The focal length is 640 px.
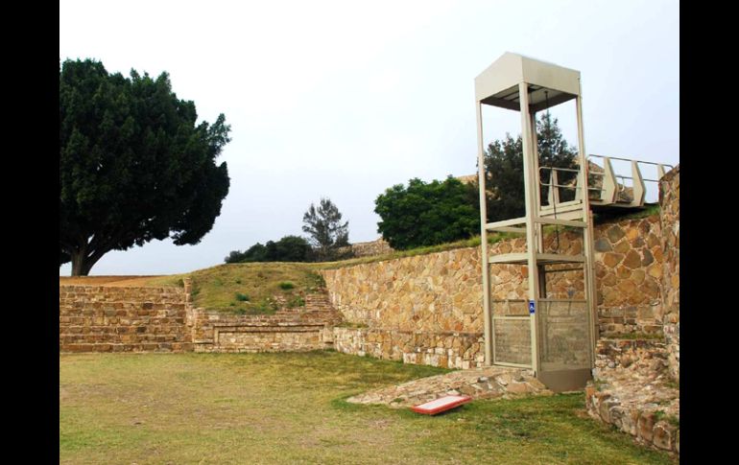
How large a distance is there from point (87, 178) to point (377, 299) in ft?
47.6

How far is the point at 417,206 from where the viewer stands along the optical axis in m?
37.4

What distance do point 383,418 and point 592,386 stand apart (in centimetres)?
250

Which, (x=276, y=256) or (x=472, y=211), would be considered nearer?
(x=472, y=211)

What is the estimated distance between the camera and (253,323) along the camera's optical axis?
1778 centimetres

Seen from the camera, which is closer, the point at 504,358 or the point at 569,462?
the point at 569,462

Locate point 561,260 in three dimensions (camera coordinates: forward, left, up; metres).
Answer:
(10.05, -3.03, -0.44)

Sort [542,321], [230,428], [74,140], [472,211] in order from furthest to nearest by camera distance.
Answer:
[472,211] > [74,140] > [542,321] > [230,428]

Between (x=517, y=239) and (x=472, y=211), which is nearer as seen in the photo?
(x=517, y=239)

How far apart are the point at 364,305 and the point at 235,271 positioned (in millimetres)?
5867

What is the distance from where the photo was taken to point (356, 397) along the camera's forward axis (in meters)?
8.81

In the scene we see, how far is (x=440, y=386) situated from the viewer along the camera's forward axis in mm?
8555

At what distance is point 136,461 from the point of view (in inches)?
205

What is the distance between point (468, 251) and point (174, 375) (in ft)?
22.4

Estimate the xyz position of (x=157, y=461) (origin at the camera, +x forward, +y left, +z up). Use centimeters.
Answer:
(521, 173, -187)

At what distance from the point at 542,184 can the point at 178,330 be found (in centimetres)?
1165

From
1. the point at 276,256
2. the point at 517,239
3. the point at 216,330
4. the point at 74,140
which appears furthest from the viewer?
the point at 276,256

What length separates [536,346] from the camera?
9227mm

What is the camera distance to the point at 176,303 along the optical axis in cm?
1953

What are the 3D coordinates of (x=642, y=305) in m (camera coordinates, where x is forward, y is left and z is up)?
(10.36, -4.43, -1.18)

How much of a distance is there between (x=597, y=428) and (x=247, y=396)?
502cm

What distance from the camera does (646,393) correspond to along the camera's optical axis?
638 cm

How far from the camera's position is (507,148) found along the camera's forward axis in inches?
1139
